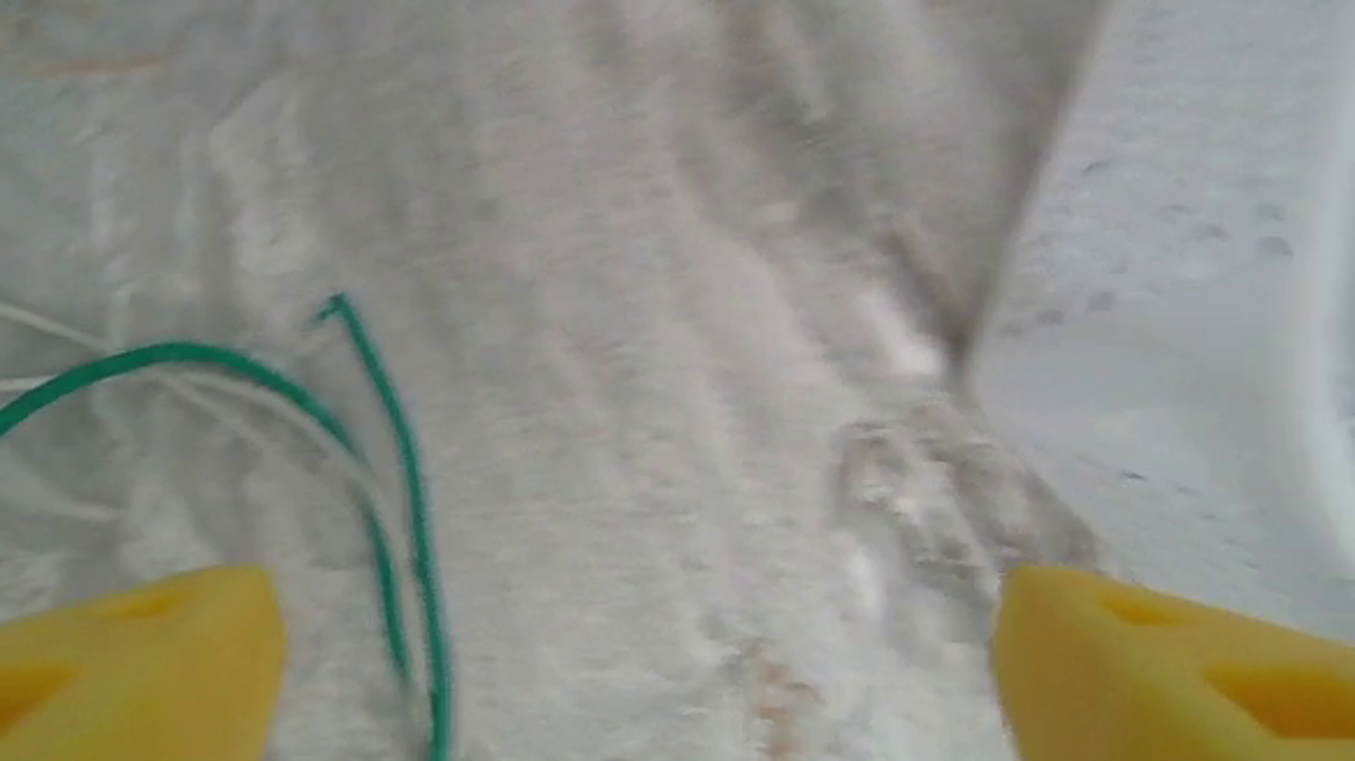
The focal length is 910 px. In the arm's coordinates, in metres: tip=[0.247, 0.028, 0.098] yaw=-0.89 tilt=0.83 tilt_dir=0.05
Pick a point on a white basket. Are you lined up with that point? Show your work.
White basket: at (1165, 349)
Spot straight below the gripper: (374, 546)
Error right in the picture ≈ 0.140 m
Error up in the picture ≈ 0.038 m
Picture right, in the arm's axes = (cos(yaw), sin(yaw)) = (cos(-0.89), sin(-0.89)) = (0.629, -0.777)
Picture up, in the arm's axes = (-sin(yaw), cos(yaw)) = (0.777, 0.629)
Move = error right × picture right + error up × picture up = 0.140 × (0.629, -0.777) + 0.038 × (0.777, 0.629) = (0.118, -0.085) m
Target = tip + move = (0.247, 0.028) + (0.118, -0.085) = (0.365, -0.057) m
Length of the move = √(0.118² + (-0.085)²) = 0.145 m
Lined up (within 0.02 m)? 0.145 ≥ 0.02, so no
